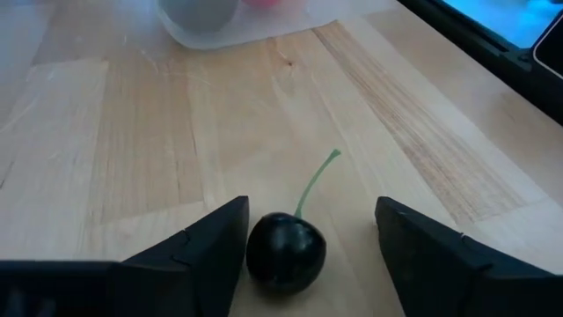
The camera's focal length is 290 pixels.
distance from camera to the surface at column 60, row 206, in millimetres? The distance from the camera to the surface at column 60, row 206 is 116 mm.
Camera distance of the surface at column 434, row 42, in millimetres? From where the picture was taken, the surface at column 434, row 42 is about 204 mm away.
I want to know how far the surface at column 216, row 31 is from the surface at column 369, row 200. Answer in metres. The Euclidean distance from the surface at column 216, row 31 to the surface at column 369, row 200 measures 0.141 m.
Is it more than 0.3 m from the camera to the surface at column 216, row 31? No
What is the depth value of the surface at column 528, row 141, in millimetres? From the viewpoint of this photo, the surface at column 528, row 141 is 143 mm away.
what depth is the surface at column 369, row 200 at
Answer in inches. The depth of the surface at column 369, row 200 is 4.7 in.
